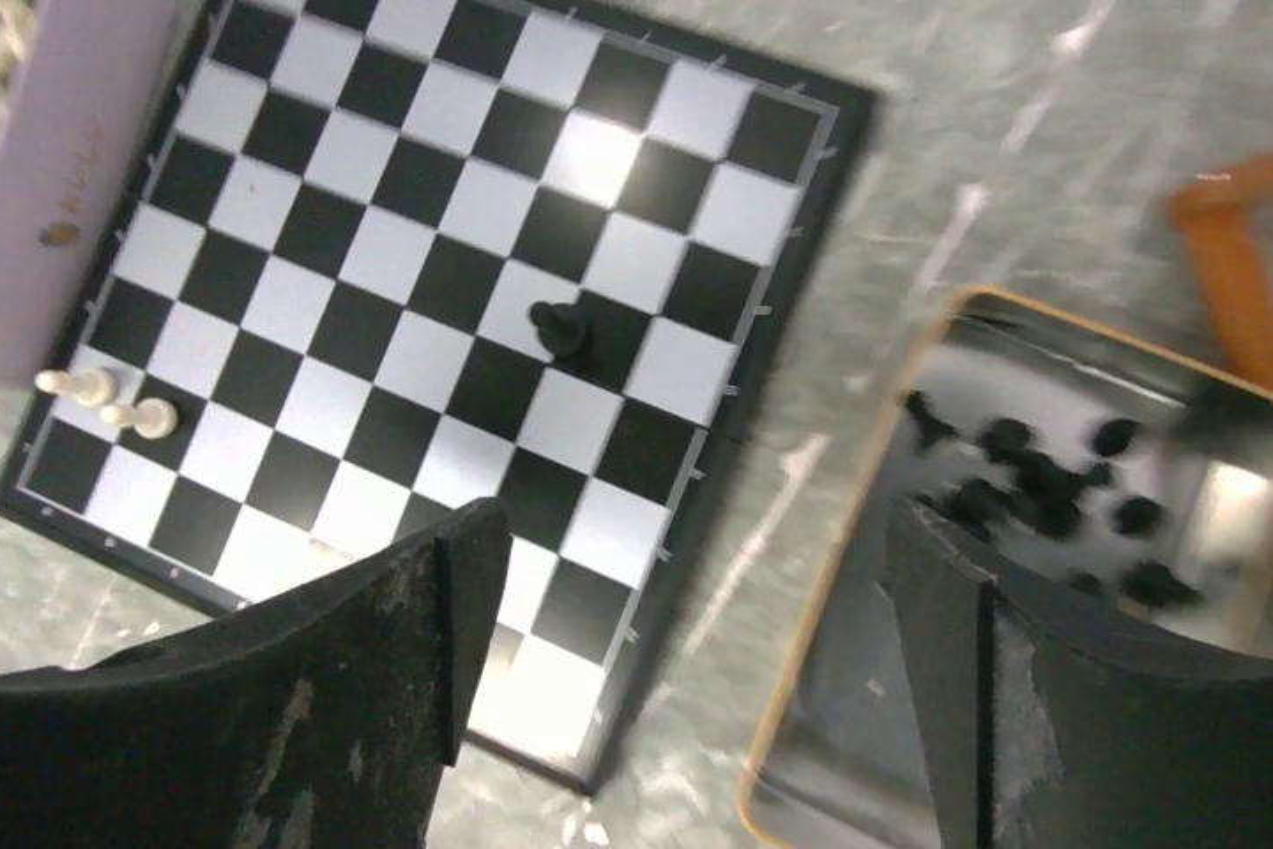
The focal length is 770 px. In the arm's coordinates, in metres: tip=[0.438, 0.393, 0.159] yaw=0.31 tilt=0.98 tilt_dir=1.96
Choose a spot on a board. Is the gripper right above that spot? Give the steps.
Board: at (434, 163)
Spot straight below the gripper: (756, 509)
Error right in the image: about -0.127 m
Error up in the image: about 0.136 m
Image right, in the arm's axes = (cos(yaw), sin(yaw)) = (cos(0.31), sin(0.31)) = (0.952, 0.305)
Image up, in the arm's axes = (-sin(yaw), cos(yaw)) = (-0.305, 0.952)
Move = error right * image right + error up * image up = -0.127 * (0.952, 0.305) + 0.136 * (-0.305, 0.952) = (-0.162, 0.091) m
Target = tip + move = (0.438, 0.393) + (-0.162, 0.091) = (0.276, 0.484) m
Distance to move = sqrt((-0.162)^2 + 0.091^2) = 0.186 m
Lined up (within 0.02 m)? 0.186 >= 0.02, so no
